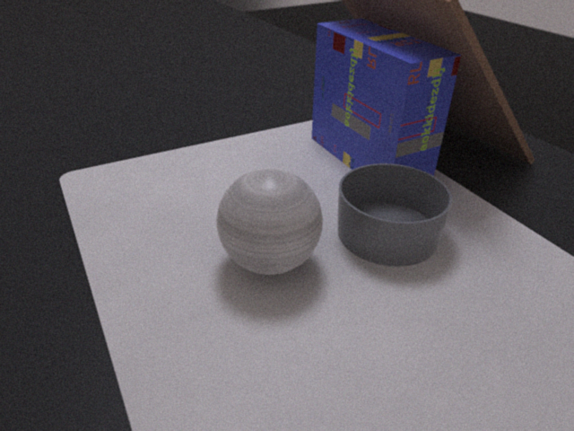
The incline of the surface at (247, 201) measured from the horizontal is 38 deg.
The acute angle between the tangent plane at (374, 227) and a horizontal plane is 88 deg.
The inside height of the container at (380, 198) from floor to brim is 2.8 cm.
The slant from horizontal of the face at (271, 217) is 50 deg.
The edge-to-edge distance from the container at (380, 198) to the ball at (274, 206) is 1.6 cm.
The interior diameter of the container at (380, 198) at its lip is 6.2 cm.
